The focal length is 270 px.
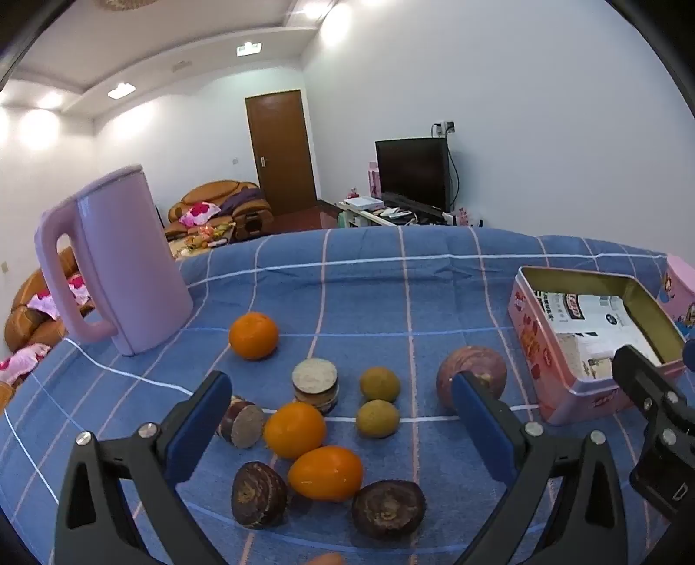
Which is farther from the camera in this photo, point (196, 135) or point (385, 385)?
point (196, 135)

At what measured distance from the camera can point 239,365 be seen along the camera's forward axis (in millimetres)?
227

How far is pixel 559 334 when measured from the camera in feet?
0.635

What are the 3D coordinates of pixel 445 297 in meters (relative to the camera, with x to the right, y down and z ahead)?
(0.109, 0.000, 0.259)

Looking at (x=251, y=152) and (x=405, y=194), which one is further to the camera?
(x=251, y=152)

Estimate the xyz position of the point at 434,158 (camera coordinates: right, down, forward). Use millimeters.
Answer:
(539, -786, 1296)

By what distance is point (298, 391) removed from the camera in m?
0.170

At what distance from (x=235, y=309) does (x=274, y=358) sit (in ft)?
0.352

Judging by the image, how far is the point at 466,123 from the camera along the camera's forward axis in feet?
3.706

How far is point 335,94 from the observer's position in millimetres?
2473

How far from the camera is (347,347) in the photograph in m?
0.236

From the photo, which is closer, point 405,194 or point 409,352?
point 409,352

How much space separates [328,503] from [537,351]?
181 millimetres

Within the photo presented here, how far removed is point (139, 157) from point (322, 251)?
172.10 inches

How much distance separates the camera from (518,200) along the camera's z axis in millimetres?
1023

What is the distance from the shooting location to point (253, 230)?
118.09 inches

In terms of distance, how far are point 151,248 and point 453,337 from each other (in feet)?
1.116
